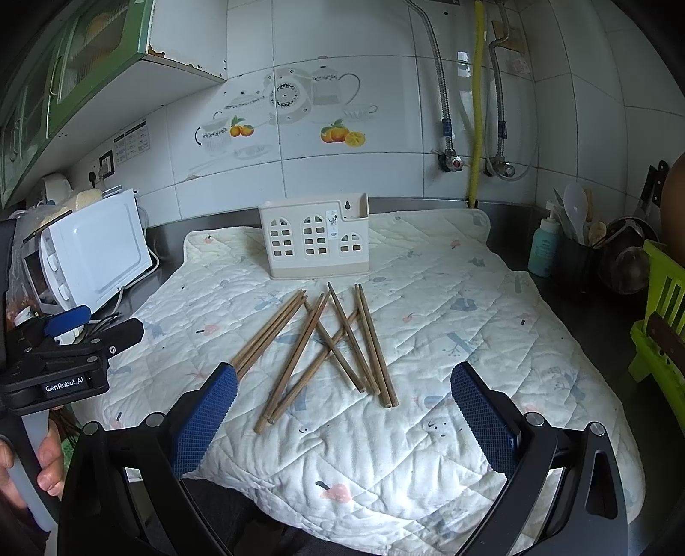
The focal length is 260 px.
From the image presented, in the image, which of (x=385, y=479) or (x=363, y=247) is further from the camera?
(x=363, y=247)

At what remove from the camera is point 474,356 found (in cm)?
27.7

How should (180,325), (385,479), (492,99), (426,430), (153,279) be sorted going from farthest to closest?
(153,279)
(492,99)
(180,325)
(426,430)
(385,479)

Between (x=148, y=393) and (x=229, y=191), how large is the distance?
52.1 cm

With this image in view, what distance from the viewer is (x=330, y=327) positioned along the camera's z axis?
35.4 centimetres

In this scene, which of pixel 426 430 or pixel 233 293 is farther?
pixel 233 293

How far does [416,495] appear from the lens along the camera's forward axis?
0.162 m

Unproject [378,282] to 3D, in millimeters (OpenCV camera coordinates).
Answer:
(65, -16, 458)

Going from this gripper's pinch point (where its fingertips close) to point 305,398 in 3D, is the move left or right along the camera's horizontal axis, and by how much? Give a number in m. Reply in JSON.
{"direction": "left", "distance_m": 0.038}

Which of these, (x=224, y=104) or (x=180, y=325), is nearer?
(x=180, y=325)

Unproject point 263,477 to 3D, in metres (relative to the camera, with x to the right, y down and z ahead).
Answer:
(-0.068, 0.163, 0.180)

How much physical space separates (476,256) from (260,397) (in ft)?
1.654

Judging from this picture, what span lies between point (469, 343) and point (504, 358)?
1.98 inches

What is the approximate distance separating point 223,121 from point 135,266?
17.66 inches

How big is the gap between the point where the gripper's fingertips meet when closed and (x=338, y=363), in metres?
0.173

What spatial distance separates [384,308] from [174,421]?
34.2cm

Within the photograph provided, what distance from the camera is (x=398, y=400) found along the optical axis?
0.788 feet

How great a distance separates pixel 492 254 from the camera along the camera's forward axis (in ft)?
1.750

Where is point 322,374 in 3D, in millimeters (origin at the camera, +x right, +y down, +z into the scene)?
(-21, 92, 282)

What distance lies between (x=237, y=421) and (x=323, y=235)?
1.072 feet

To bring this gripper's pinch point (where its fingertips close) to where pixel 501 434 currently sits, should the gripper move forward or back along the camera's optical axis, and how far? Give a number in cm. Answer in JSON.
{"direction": "back", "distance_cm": 6.8}

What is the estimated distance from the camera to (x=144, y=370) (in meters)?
0.282

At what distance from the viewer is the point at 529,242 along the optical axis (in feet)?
1.800

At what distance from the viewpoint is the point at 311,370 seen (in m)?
0.283

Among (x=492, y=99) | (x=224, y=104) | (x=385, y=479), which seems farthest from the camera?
(x=224, y=104)

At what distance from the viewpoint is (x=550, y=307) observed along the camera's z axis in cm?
34.1

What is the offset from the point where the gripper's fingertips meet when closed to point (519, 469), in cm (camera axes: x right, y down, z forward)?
(4.4, 0.9, -8.6)
